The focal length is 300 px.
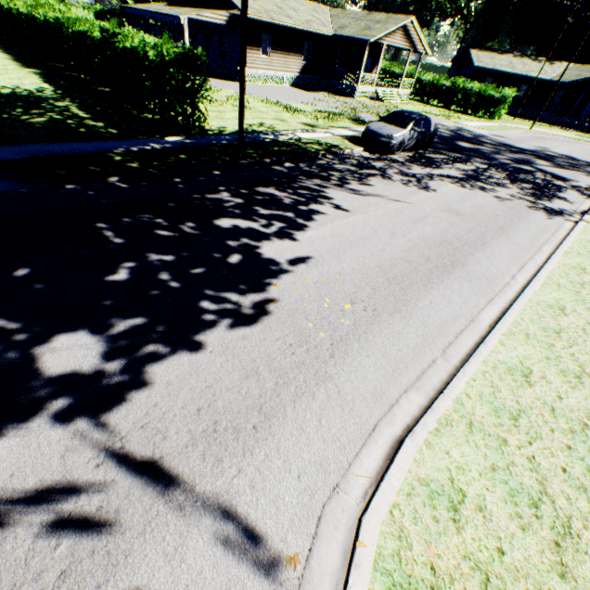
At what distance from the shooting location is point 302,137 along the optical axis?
14.1 meters

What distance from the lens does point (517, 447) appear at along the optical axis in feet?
12.2

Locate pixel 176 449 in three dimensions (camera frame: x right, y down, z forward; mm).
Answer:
(-1275, 1664, 3193)

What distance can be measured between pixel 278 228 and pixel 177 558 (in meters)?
6.13

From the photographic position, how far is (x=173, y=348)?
417cm

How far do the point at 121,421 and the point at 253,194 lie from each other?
6.85 metres

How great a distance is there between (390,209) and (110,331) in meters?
8.15

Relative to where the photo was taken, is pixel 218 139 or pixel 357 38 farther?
pixel 357 38

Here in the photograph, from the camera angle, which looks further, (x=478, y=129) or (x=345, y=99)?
(x=345, y=99)

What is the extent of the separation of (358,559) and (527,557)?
5.53 feet

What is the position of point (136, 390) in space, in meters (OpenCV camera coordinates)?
(-1.94, 1.16, 3.63)

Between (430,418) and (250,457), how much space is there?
7.61 feet

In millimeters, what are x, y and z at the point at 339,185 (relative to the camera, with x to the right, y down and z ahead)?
(1545, -3780, 10217)

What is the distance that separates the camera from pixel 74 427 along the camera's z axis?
3.21 m

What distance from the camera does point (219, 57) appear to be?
2640 centimetres

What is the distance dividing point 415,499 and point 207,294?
13.2 feet

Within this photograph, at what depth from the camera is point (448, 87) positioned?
113ft

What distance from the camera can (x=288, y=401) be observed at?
384 cm

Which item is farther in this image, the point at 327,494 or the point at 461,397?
the point at 461,397

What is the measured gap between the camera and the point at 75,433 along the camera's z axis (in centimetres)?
316

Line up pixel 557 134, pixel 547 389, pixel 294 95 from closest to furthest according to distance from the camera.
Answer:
pixel 547 389, pixel 294 95, pixel 557 134

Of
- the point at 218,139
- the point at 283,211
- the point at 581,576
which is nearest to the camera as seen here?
the point at 581,576

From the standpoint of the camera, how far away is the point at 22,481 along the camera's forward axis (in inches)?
110
